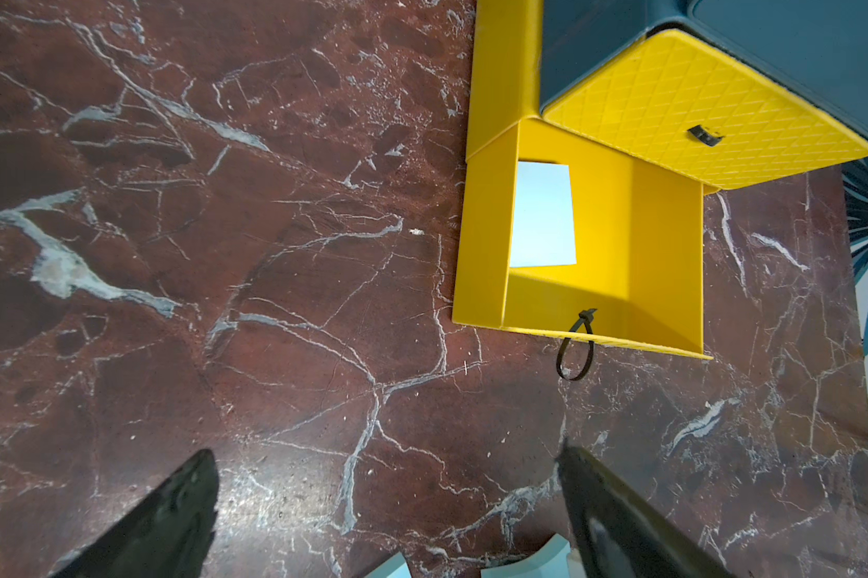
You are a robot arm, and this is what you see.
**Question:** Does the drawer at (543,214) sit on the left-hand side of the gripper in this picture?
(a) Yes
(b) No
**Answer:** (b)

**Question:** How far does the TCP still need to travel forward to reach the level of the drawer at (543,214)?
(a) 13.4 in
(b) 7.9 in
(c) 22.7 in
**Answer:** (b)

